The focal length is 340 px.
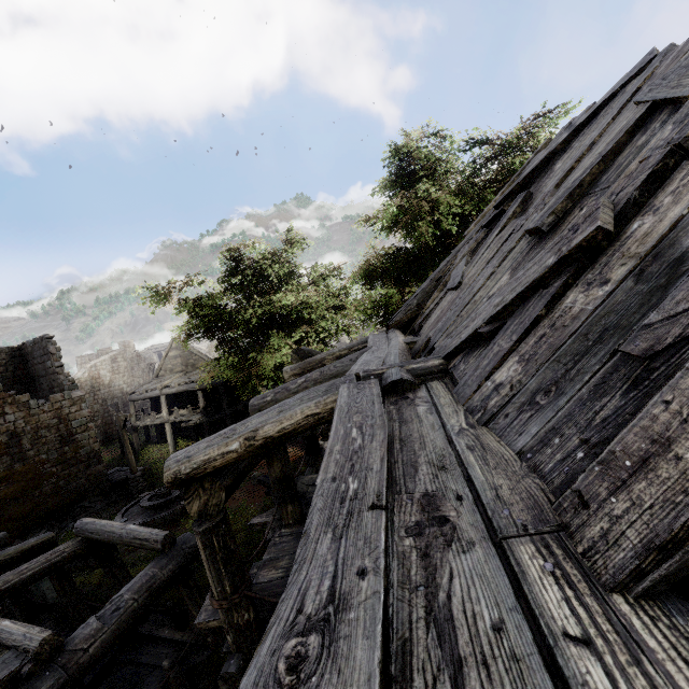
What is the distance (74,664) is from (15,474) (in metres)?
17.2

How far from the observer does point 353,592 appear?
1087mm

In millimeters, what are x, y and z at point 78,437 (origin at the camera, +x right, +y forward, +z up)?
(-15251, 19719, -5330)

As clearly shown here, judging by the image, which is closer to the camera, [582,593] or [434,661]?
[434,661]

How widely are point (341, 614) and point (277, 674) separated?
0.22 m

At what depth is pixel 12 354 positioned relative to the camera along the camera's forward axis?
22.2m

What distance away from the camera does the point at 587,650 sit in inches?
32.8

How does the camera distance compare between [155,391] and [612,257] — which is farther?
[155,391]

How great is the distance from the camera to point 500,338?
8.68 feet

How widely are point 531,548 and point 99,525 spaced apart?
9661 millimetres

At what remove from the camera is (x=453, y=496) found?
60.1 inches

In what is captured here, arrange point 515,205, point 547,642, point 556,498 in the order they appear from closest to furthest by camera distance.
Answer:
point 547,642, point 556,498, point 515,205

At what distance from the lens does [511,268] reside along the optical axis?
3662mm

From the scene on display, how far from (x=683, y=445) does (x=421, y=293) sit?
6927 mm

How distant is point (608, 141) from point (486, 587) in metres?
4.06

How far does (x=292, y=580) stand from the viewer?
1.26m

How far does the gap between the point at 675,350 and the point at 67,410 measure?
2516 cm

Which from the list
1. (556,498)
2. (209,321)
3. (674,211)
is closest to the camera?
(556,498)

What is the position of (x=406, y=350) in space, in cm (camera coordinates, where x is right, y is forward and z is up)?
(88, 488, -8)

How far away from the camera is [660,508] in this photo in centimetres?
96

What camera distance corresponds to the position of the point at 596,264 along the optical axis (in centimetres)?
214

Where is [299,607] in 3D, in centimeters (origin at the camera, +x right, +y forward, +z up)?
(-14, 109, -83)

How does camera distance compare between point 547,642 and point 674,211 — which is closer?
point 547,642
